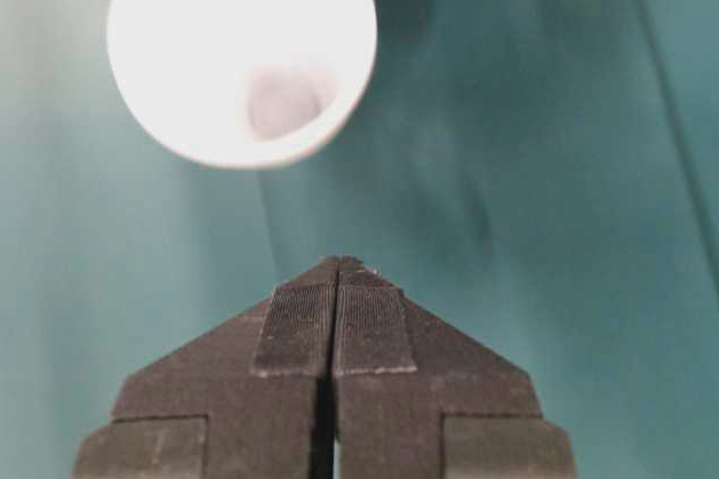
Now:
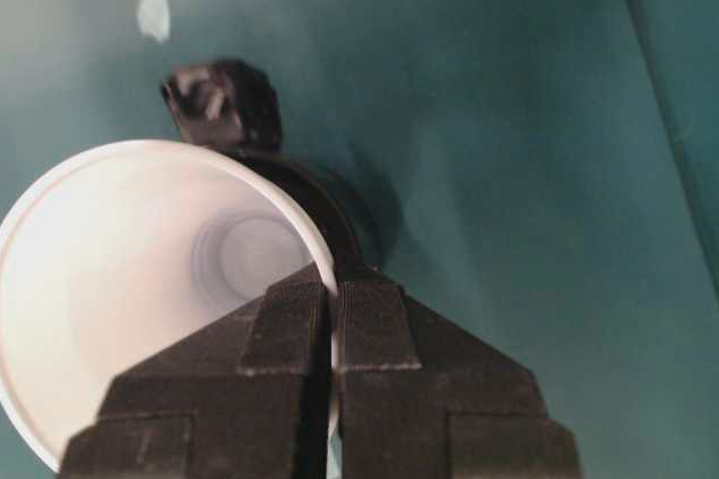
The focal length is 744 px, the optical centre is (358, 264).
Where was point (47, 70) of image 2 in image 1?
out of view
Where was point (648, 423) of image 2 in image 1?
[572, 53]
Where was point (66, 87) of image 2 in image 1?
out of view
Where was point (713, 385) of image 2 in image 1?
[630, 21]
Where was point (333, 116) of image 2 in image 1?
out of view
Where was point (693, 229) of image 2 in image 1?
out of view
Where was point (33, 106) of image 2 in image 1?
out of view
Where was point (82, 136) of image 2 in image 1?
out of view
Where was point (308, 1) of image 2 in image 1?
out of view
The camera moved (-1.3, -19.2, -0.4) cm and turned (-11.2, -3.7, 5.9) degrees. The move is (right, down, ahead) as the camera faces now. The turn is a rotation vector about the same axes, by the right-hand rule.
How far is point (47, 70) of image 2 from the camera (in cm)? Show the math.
Same point in image 1: out of view, so can't triangulate
Estimated depth ≈ 26.5 cm
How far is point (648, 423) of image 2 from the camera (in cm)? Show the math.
Same point in image 1: (572, 53)
Lens distortion: small
Without the rotation = (572, 53) rotated by (11.2, 3.7, -5.9) degrees = (612, -149)
Shift in y = -149 - 423 = -572 px
Pixels from centre = -149 - 264 = -413 px
Depth = (focal length * move down - pixels from centre * move ahead) / shift = (744 * (-19.2) - (-413) * (-0.4)) / (-572) = (-14284.8 - 165.2) / (-572) = -14450 / (-572) = 25.3 cm
